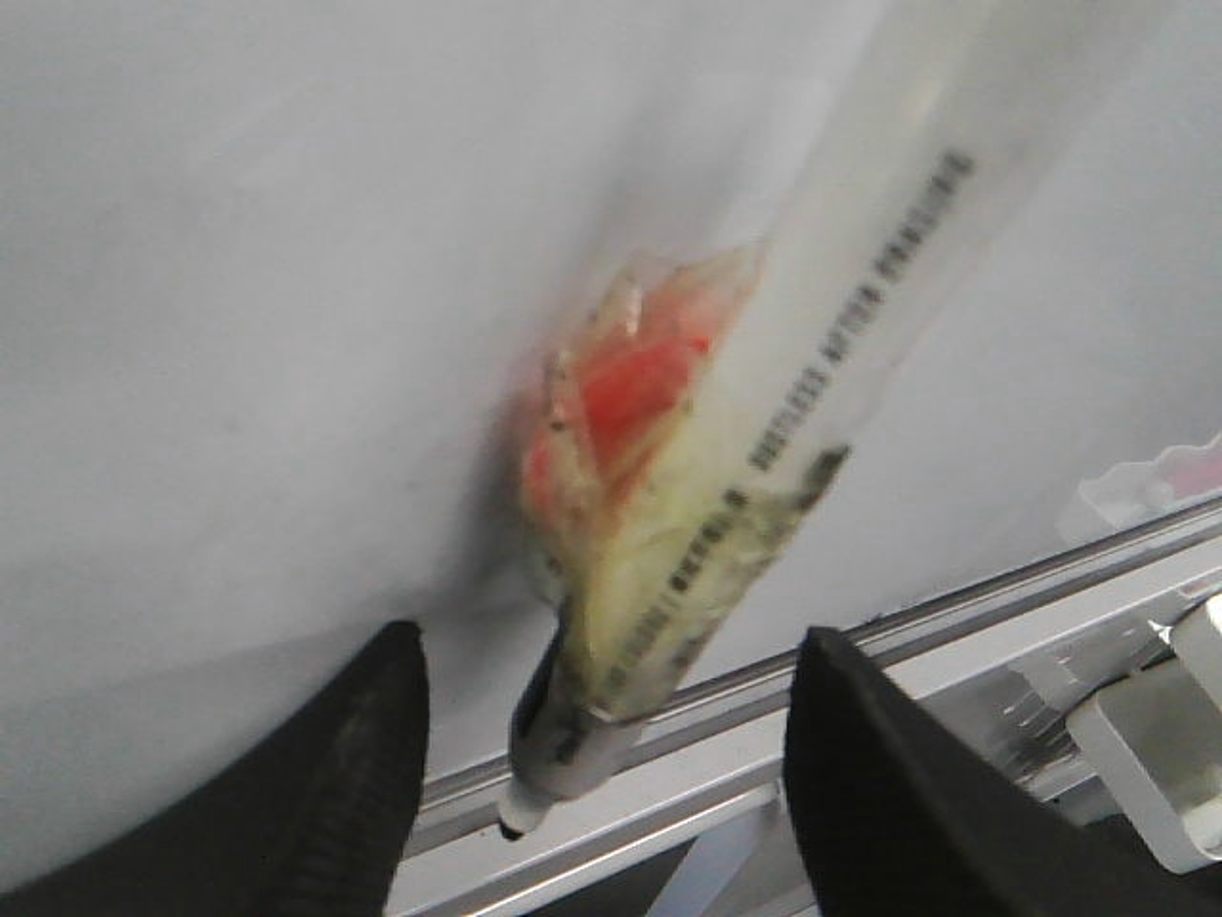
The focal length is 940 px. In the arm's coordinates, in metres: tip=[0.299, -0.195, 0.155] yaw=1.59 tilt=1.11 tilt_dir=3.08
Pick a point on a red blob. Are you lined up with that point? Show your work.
Red blob: at (631, 394)
Going straight down, the gripper lands at: (609, 688)
Gap right in the image ≈ -0.007 m, after correcting for the viewing angle (in raw pixels, the point is right of the landing spot)
Gap up in the image ≈ 0.007 m
Image right, in the arm's axes = (cos(yaw), sin(yaw)) = (cos(1.59), sin(1.59)) = (-0.019, 1.000)
Image up, in the arm's axes = (-sin(yaw), cos(yaw)) = (-1.000, -0.019)
Move = gap right × image right + gap up × image up = -0.007 × (-0.019, 1.000) + 0.007 × (-1.000, -0.019) = (-0.007, -0.007) m
New position = tip + move = (0.299, -0.195) + (-0.007, -0.007) = (0.292, -0.202) m
Length of the move = √((-0.007)² + (-0.007)²) = 0.010 m
Lined up (within 0.02 m)? 0.010 < 0.02, so yes
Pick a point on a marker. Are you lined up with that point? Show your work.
Marker: at (839, 323)
Going straight down, the gripper lands at: (609, 688)
Gap right in the image ≈ 0.005 m
Gap up in the image ≈ -0.002 m
Image right, in the arm's axes = (cos(yaw), sin(yaw)) = (cos(1.59), sin(1.59)) = (-0.019, 1.000)
Image up, in the arm's axes = (-sin(yaw), cos(yaw)) = (-1.000, -0.019)
Move = gap right × image right + gap up × image up = 0.005 × (-0.019, 1.000) + (-0.002) × (-1.000, -0.019) = (0.002, 0.005) m
New position = tip + move = (0.299, -0.195) + (0.002, 0.005) = (0.301, -0.190) m
Length of the move = √(0.002² + 0.005²) = 0.005 m
Lined up (within 0.02 m)? 0.005 < 0.02, so yes
